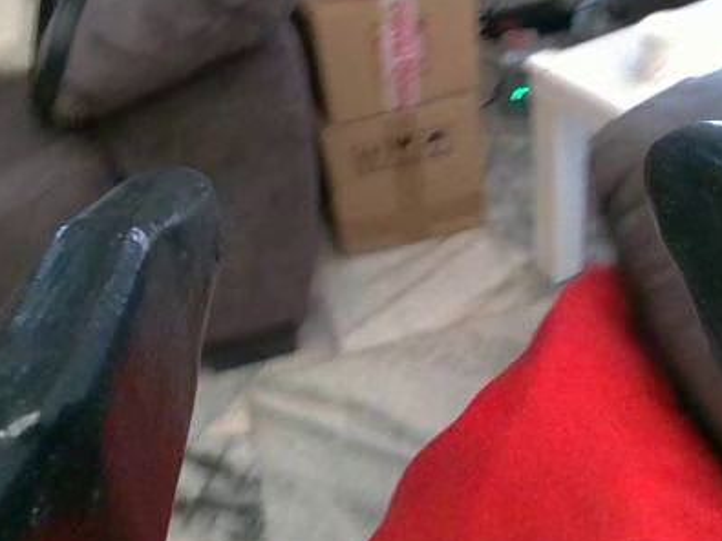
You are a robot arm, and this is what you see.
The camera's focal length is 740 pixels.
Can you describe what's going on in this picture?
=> This is a blurry view of what looks like a living area, with dark grip fingers at the left and right edges. Brown upholstered furniture sits on the left, next to two stacked cardboard boxes, and there is a white table at the upper right. A bright red fabric-like surface fills much of the lower right, above a pale, patterned floor.
Estimate, in the real 3D scene, the distance from the pillow at (582, 509) to the spot at pixel (223, 499). Roughly is fine.
=> around 65cm
What is the depth value of the pillow at (582, 509)? Roughly is fine.
=> around 35cm
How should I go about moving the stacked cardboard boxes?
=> Lift the top one off first, supporting it from underneath
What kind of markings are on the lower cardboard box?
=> Dark printed symbols
